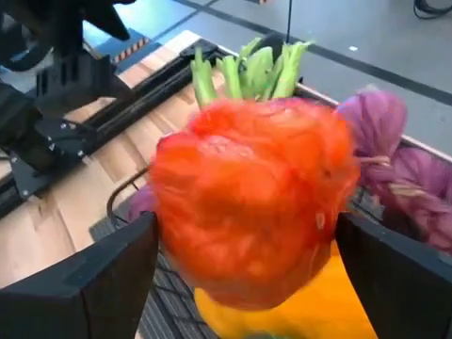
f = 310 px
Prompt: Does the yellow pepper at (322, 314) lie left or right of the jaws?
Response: right

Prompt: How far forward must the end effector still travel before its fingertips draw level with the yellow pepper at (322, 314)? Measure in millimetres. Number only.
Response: 39

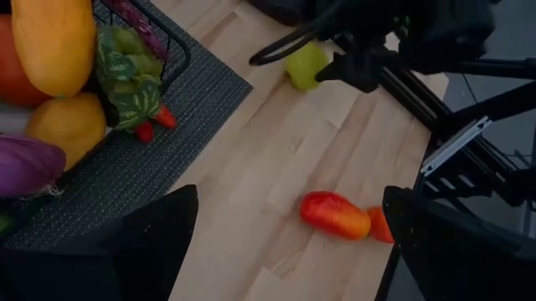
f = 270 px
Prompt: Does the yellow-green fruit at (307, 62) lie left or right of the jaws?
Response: right

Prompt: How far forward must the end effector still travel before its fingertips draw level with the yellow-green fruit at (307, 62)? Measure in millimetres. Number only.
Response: 361

